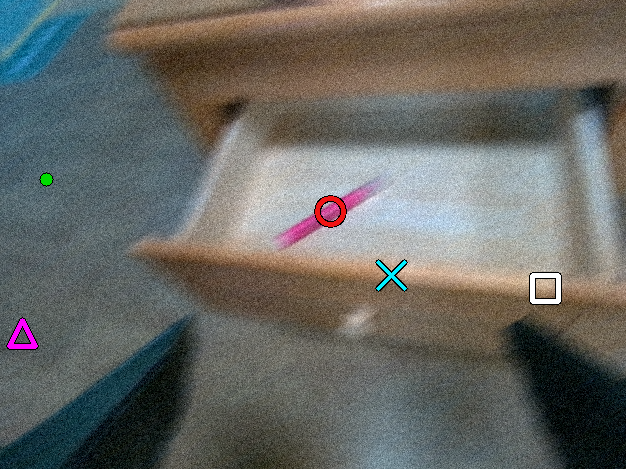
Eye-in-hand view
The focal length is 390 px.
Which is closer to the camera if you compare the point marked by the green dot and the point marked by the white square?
the point marked by the white square
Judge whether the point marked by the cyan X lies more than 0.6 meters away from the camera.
no
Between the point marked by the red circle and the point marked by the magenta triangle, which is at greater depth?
the point marked by the magenta triangle
